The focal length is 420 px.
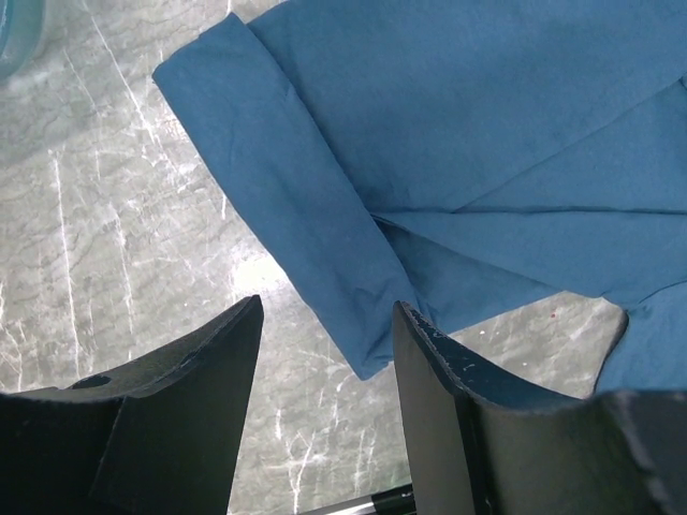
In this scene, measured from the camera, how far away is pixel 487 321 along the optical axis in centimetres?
29.5

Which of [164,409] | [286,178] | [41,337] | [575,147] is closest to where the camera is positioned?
[164,409]

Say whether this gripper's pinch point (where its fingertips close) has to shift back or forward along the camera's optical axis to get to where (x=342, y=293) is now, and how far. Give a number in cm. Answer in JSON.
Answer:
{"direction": "forward", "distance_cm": 8.9}

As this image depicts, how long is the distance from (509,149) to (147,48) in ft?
0.71

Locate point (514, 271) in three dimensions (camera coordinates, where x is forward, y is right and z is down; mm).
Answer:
(275, 113, 8)

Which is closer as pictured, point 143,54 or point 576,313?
point 143,54

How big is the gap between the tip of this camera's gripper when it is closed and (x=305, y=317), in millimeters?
140

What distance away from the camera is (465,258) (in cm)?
27.8

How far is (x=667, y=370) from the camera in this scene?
31.4 cm

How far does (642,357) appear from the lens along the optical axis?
0.31 meters

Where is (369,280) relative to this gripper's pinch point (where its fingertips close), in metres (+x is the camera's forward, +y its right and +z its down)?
(0.088, 0.022, -0.006)

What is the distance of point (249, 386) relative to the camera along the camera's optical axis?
135mm

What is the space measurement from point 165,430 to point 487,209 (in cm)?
24.0

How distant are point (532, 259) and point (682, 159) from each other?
110 mm

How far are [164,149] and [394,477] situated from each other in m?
0.30

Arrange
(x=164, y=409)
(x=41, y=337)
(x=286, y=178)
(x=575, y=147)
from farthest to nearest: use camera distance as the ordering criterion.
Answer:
1. (x=41, y=337)
2. (x=575, y=147)
3. (x=286, y=178)
4. (x=164, y=409)

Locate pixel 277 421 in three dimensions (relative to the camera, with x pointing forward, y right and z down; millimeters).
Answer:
(313, -48, 120)

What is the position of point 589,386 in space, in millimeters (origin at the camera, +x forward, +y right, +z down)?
(317, 189, 97)

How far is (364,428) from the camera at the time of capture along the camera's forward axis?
0.32m

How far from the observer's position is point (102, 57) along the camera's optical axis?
231 mm

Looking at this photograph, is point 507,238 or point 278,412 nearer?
point 507,238

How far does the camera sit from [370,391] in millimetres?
309

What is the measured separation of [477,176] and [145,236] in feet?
0.69

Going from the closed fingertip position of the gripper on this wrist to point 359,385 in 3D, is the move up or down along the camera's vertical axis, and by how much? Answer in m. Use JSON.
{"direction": "down", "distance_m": 0.074}

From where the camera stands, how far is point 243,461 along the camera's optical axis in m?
0.32

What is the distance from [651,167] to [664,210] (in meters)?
0.03

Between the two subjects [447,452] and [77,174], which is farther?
[77,174]
